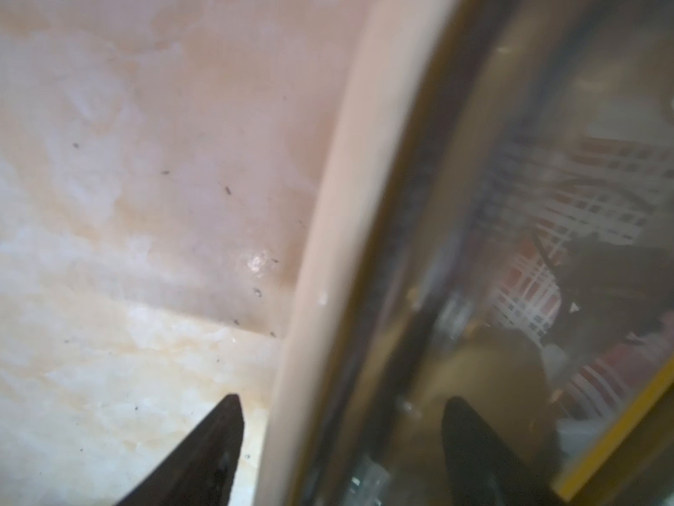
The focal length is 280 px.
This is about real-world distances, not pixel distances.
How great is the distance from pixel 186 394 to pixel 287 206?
100mm

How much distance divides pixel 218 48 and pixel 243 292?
0.08 metres

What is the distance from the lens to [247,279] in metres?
0.11

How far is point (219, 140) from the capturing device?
3.73 inches

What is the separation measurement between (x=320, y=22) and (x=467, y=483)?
128 millimetres

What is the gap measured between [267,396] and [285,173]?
0.318 ft

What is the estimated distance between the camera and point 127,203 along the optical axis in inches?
4.06

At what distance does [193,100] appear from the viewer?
91mm

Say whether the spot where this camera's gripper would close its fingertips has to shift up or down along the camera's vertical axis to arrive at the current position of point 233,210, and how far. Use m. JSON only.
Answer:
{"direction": "up", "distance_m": 0.064}

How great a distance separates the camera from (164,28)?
8.4 cm

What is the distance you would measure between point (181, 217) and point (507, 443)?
0.594ft

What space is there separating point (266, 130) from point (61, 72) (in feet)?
0.21

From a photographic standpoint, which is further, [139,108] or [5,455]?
[5,455]

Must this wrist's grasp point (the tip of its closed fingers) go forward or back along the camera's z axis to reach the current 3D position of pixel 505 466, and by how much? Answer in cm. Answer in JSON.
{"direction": "back", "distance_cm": 3.2}

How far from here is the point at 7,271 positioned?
11.4cm

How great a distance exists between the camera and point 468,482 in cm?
7.7

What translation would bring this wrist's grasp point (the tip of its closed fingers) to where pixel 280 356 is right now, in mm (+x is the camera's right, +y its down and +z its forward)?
(-26, -7, 30)

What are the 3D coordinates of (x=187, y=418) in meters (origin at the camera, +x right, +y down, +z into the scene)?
(-0.073, 0.076, 0.141)

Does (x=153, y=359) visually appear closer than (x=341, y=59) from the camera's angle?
No

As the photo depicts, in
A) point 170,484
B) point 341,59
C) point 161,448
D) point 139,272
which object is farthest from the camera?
point 161,448

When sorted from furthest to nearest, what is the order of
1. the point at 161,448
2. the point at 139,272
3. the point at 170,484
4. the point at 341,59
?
the point at 161,448, the point at 139,272, the point at 341,59, the point at 170,484

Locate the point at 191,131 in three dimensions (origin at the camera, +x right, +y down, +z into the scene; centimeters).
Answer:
(-4.8, -3.8, 9.4)

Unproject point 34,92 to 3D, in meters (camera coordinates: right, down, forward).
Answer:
(-0.097, -0.048, 0.091)

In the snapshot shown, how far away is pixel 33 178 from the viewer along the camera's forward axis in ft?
0.33

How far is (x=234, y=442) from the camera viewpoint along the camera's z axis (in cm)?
9.3

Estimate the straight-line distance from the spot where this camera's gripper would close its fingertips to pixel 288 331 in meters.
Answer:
0.04

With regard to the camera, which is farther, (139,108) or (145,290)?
(145,290)
